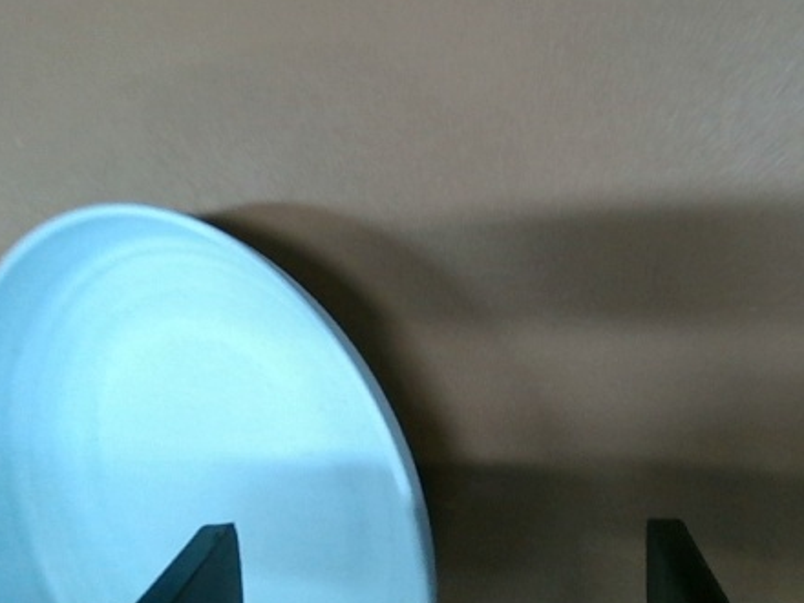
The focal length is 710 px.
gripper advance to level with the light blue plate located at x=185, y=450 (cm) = 7.9
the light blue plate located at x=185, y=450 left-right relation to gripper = left
